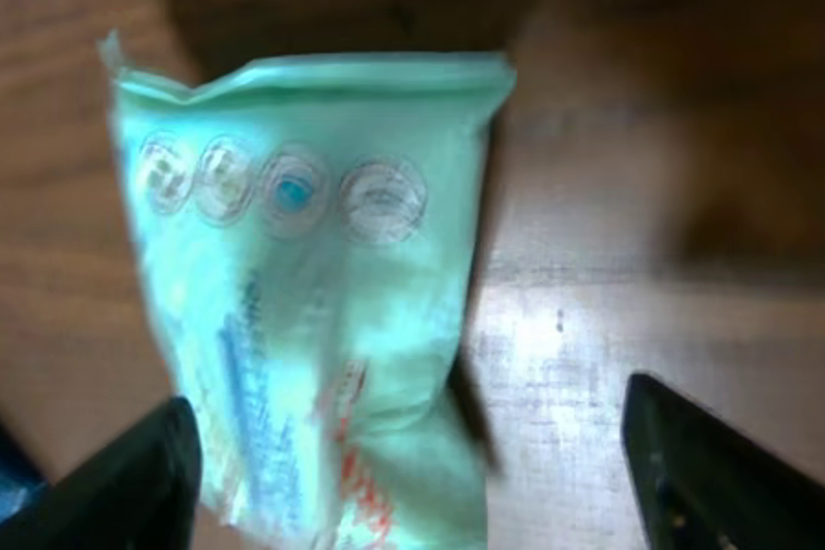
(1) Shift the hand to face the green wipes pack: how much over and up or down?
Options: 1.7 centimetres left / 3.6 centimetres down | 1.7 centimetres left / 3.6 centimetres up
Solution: 1.7 centimetres left / 3.6 centimetres up
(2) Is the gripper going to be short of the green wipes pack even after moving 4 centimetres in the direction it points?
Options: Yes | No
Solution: No
